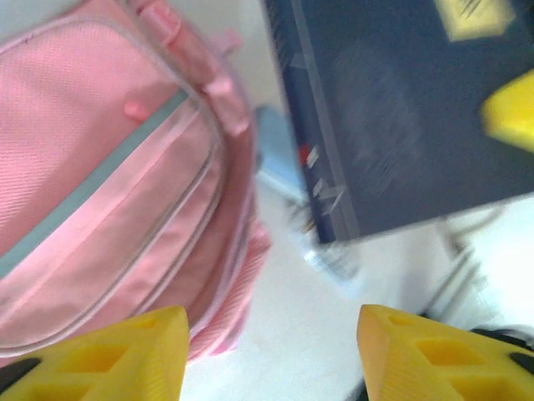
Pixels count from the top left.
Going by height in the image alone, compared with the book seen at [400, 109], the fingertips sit lower.
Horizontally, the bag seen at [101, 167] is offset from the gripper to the left.
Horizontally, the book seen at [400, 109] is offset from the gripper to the right.
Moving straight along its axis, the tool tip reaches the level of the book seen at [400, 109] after 2.6 in.
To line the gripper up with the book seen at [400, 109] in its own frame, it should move 2.0 in right and 1.9 in up.
